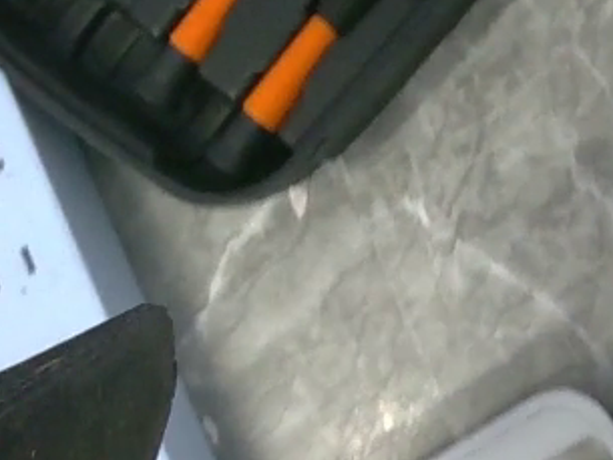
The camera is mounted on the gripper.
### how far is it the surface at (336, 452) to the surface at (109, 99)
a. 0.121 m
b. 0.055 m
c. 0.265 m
a. 0.121 m

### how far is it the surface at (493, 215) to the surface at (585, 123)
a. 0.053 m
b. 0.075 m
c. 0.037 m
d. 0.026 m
c. 0.037 m

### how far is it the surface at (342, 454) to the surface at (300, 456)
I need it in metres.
0.013 m

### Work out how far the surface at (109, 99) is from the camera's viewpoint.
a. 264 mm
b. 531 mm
a. 264 mm

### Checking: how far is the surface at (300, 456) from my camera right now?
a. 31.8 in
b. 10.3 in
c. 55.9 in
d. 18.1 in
b. 10.3 in

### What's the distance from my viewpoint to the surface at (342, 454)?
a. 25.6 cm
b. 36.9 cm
a. 25.6 cm

